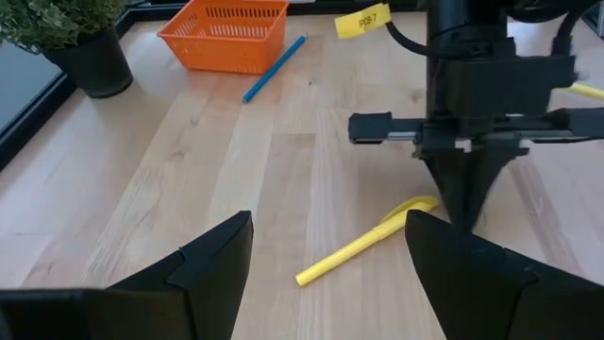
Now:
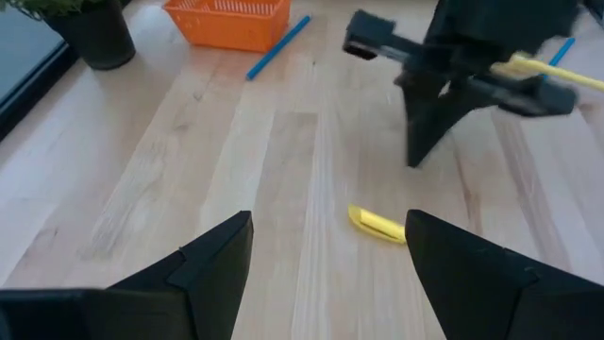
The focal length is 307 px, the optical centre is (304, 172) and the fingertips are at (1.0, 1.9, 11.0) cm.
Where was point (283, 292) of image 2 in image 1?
[285, 320]
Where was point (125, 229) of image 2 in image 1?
[122, 260]
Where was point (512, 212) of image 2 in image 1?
[522, 230]
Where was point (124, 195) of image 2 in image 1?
[120, 224]
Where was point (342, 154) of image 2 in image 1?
[341, 175]
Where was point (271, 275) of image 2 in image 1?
[272, 302]
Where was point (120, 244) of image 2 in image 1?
[116, 276]
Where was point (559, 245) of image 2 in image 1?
[572, 259]
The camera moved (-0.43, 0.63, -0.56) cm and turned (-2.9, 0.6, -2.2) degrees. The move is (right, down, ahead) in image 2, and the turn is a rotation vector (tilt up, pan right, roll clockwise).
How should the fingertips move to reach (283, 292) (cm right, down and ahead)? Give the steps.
Match in image 1: (285, 320)
Lens distortion: small, but the point shifts too little to triangulate reliably
Depth ≈ 23.2 cm
Right of the camera = (x - centre x) * depth / focal length = (283 - 304) * 23.2 / 307 = -1.6 cm
Down from the camera = (y - centre y) * depth / focal length = (292 - 172) * 23.2 / 307 = 9.1 cm
From the fingertips = (right, down, depth) - fingertips = (-1.6, 9.1, 23.2) - (1.0, 1.9, 11.0) = (-2.6, 7.2, 12.2) cm
If I closed now, would that point be between the fingertips? no
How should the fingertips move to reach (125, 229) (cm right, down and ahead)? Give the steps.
Match in image 1: (122, 260)
Lens distortion: small
With the camera's turn undone = (122, 260) rotated by (2.9, -0.6, 2.2) degrees = (117, 237)
Parallax in x = 117 - 125 = -8 px, too small to triangulate
Depth ≈ 26.9 cm
Right of the camera ≈ -15.8 cm
Down from the camera ≈ 5.1 cm
From the fingertips = (right, down, depth) - fingertips = (-15.8, 5.1, 26.9) - (1.0, 1.9, 11.0) = (-16.8, 3.2, 15.9) cm
If I closed now, would that point be between the fingertips? no
